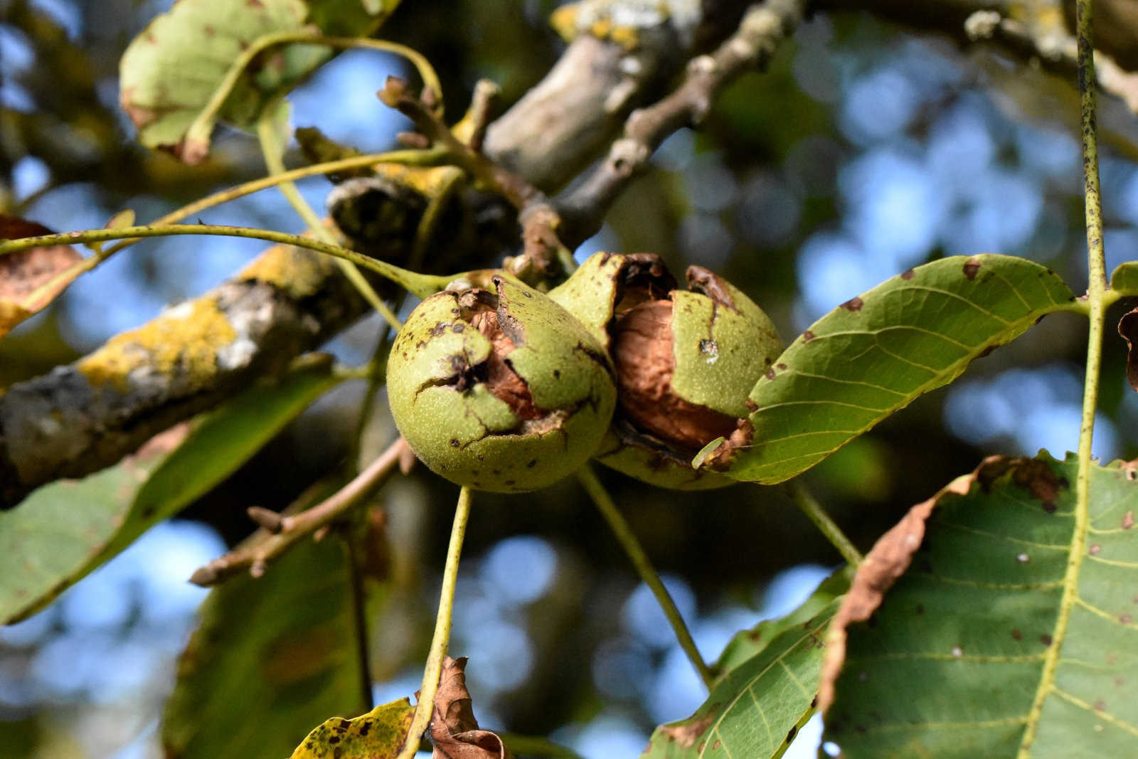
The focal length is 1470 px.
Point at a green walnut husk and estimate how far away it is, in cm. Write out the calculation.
Pixel: (673, 363)
Edge pixels: (636, 254), (711, 486)
Span in pixels = √((711 - 636)² + (486 - 254)²) = 244 px
Real span ≈ 4.8 cm
Distance from the camera = focal length × real span / span in pixels = 1470 × 4.8 / 244 = 28.9 cm
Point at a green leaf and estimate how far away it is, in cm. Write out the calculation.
Pixel: (889, 354)
Edge pixels: (728, 470), (1039, 265)
Span in pixels = √((1039 - 728)² + (470 - 265)²) = 372 px
Real span ≈ 6.6 cm
Distance from the camera = focal length × real span / span in pixels = 1470 × 6.6 / 372 = 26.1 cm
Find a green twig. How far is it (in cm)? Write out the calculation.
Pixel: (643, 569)
Edge pixels: (582, 466), (709, 688)
Span in pixels = √((709 - 582)² + (688 - 466)²) = 256 px
Real span ≈ 5.7 cm
Distance from the camera = focal length × real span / span in pixels = 1470 × 5.7 / 256 = 32.7 cm
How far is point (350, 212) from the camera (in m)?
0.379
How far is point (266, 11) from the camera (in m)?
0.393
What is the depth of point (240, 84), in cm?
39.3
